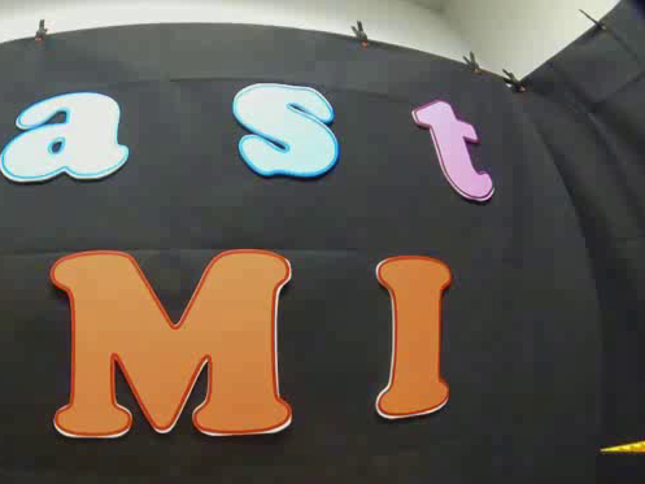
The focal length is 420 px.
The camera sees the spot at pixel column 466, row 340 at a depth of 678 mm.
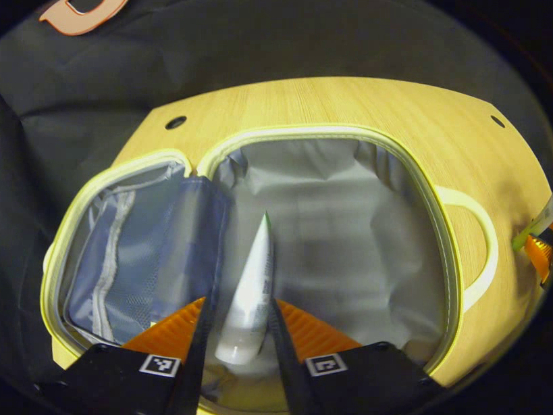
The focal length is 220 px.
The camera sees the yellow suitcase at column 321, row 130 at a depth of 214 mm.
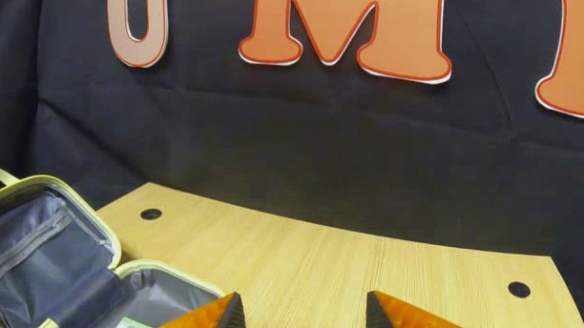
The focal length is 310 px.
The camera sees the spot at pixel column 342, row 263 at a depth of 550 mm.
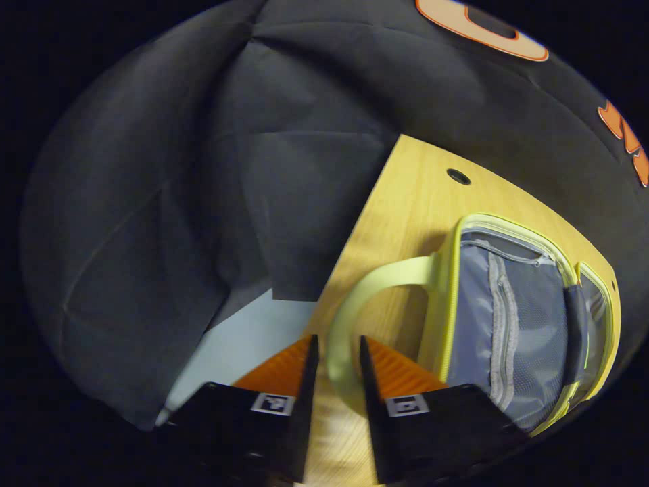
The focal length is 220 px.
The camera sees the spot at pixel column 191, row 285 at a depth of 460 mm.
